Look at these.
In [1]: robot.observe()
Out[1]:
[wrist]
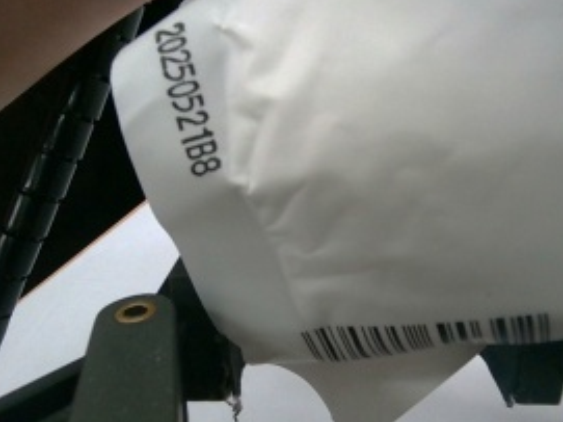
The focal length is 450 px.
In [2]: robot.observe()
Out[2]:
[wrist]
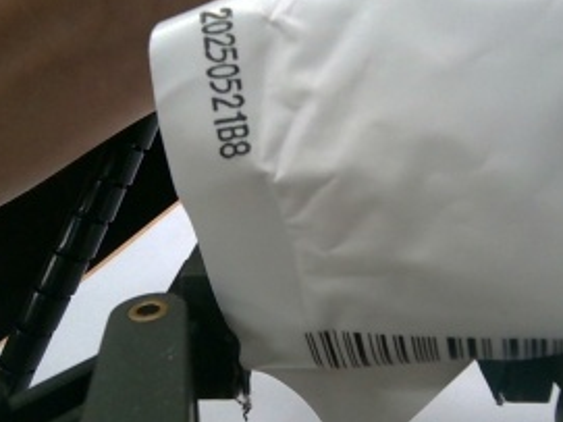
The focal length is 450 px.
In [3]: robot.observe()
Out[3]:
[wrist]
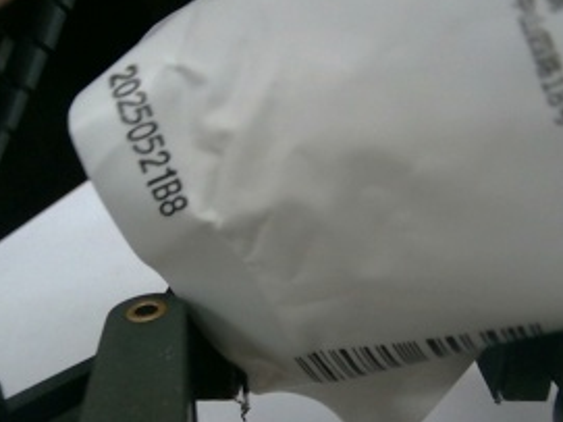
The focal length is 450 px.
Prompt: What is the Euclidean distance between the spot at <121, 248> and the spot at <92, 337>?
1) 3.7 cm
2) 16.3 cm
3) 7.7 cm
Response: 3

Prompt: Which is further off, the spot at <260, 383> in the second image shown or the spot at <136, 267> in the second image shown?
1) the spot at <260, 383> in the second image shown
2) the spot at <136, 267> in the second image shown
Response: 2

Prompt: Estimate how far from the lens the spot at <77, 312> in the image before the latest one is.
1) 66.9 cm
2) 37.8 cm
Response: 2

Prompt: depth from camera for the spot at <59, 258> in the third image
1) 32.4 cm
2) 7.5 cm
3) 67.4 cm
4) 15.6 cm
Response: 1

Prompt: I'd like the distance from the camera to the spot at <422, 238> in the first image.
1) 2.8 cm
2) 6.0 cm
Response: 2

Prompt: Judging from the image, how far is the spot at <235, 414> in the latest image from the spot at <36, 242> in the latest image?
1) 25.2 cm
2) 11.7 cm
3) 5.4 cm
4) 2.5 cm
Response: 1

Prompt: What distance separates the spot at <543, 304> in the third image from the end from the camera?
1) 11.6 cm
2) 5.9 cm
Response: 2

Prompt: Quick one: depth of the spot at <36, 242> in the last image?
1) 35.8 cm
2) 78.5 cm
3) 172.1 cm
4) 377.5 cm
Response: 1

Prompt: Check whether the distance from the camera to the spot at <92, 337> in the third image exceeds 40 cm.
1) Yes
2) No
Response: 2

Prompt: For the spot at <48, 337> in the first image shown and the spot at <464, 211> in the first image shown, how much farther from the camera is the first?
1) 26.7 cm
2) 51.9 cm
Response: 1

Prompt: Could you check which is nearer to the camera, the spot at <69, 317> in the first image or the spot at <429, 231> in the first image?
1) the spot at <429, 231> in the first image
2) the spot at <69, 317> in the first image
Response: 1

